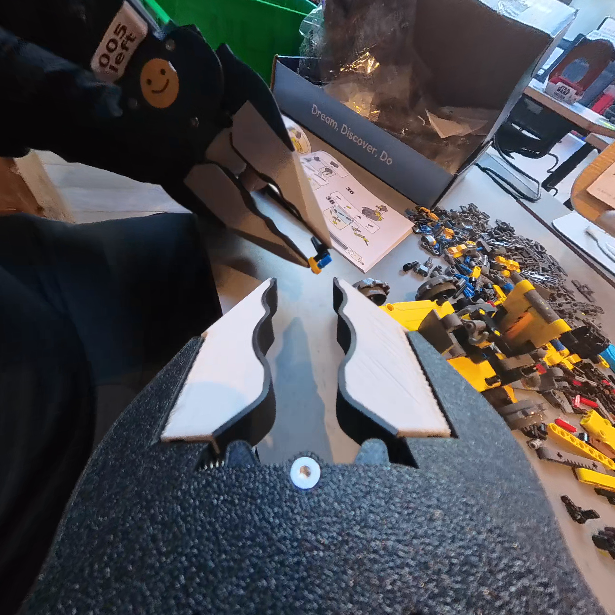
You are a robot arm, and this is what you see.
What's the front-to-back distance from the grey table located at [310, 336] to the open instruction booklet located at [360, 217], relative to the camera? around 10.8 cm
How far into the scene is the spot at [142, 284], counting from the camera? around 31.7 cm
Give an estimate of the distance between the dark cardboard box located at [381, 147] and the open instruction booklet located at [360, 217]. around 13.1 cm
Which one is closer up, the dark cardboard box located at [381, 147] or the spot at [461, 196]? the dark cardboard box located at [381, 147]
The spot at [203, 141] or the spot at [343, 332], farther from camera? the spot at [203, 141]
